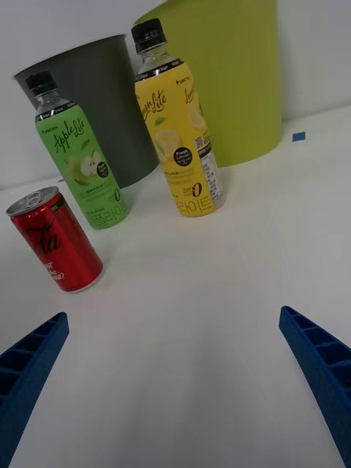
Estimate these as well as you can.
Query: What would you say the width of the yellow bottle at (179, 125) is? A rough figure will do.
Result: roughly 6 centimetres
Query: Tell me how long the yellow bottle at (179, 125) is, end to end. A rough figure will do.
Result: Probably 21 centimetres.
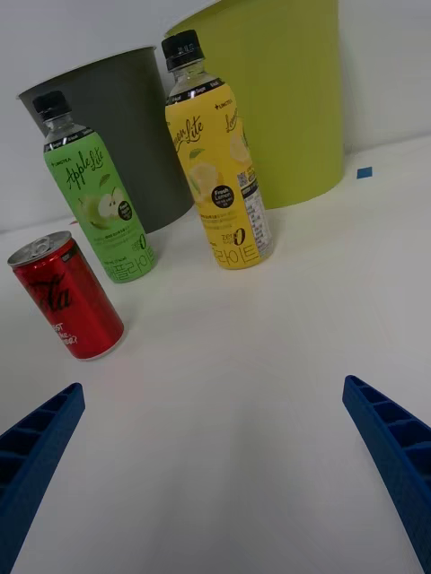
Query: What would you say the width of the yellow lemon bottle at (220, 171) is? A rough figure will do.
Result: roughly 6 centimetres
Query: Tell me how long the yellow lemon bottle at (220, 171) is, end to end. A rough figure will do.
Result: Probably 21 centimetres.
